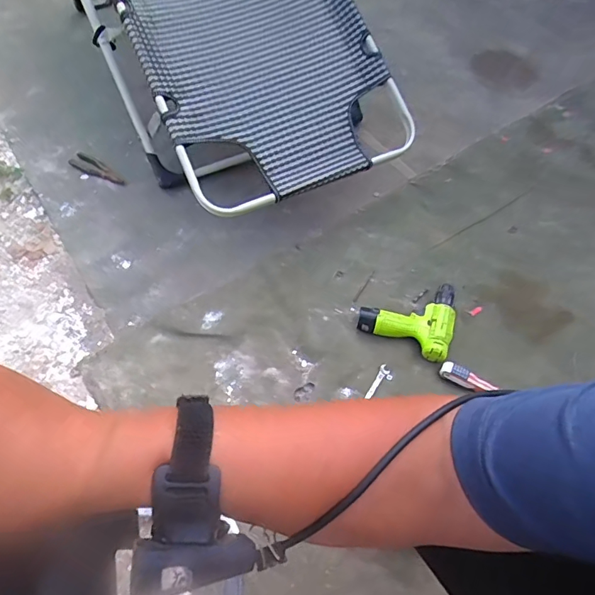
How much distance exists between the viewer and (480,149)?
111.8 cm

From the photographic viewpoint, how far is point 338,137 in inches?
38.36

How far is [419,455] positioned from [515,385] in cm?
71.2

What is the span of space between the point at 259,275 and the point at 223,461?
75.7 cm

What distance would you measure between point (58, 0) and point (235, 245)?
3.617ft

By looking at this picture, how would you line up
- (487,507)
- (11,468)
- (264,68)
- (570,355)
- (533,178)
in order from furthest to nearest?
(533,178), (264,68), (570,355), (487,507), (11,468)

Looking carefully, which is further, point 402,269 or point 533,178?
point 533,178

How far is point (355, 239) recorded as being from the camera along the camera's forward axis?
3.460ft

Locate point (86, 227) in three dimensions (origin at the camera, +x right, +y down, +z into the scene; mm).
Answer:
(-491, -163, 1071)

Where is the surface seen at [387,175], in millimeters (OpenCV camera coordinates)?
(219, -297, 1125)

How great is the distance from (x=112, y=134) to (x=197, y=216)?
389 millimetres

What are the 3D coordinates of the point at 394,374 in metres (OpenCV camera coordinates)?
(0.186, 0.147, 0.880)

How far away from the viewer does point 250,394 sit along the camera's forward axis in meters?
0.859

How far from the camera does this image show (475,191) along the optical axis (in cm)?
111.5

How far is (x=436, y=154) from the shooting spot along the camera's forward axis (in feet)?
3.984

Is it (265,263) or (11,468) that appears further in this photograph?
(265,263)

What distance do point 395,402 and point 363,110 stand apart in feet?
3.392

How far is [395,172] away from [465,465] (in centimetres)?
97.6

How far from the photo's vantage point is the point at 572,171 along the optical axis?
3.801 ft

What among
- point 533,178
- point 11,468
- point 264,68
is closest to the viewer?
point 11,468

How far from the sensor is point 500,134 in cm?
121.7

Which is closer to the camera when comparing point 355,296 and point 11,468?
point 11,468

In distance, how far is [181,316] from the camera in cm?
94.4
